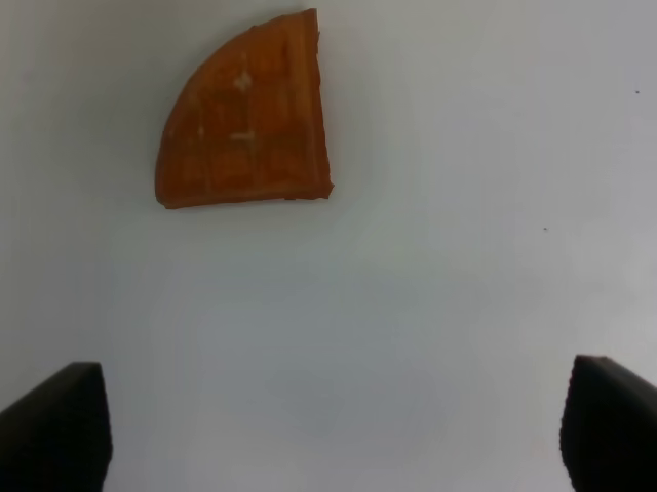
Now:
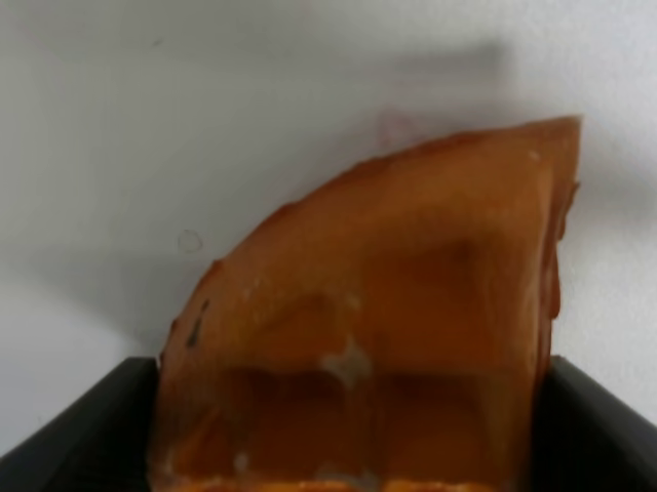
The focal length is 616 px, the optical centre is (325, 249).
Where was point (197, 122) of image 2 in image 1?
[214, 38]
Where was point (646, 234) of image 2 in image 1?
[379, 73]
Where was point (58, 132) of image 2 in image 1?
[161, 46]
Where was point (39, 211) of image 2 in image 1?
[147, 81]
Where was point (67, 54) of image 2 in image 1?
[169, 15]
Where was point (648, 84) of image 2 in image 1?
[368, 15]
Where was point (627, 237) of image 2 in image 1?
[373, 75]
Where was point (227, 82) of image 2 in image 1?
[226, 22]
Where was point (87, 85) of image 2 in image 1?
[175, 27]
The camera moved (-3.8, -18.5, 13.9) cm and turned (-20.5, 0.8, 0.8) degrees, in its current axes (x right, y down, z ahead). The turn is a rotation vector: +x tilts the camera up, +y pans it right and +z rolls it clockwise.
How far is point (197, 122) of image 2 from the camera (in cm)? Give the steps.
Same point in image 1: (214, 38)
Lens distortion: small
With the camera's turn undone = (214, 38) rotated by (20.5, -0.8, -0.8) degrees = (174, -256)
Shift in y = -256 - 122 = -378 px
Pixels from centre = -256 - 249 = -505 px
Depth = (focal length · move down - pixels from centre · move ahead) / shift = (616 · (-18.5) - (-505) · 13.9) / (-378) = (-11396 - (-7019.5)) / (-378) = -4376.5 / (-378) = 11.6 cm
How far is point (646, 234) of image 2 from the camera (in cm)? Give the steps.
Same point in image 1: (379, 73)
Lens distortion: small
With the camera's turn undone = (379, 73) rotated by (20.5, -0.8, -0.8) degrees = (375, -206)
Shift in y = -206 - 234 = -440 px
Pixels from centre = -206 - 249 = -455 px
Depth = (focal length · move down - pixels from centre · move ahead) / shift = (616 · (-18.5) - (-455) · 13.9) / (-440) = (-11396 - (-6324.5)) / (-440) = -5071.5 / (-440) = 11.5 cm
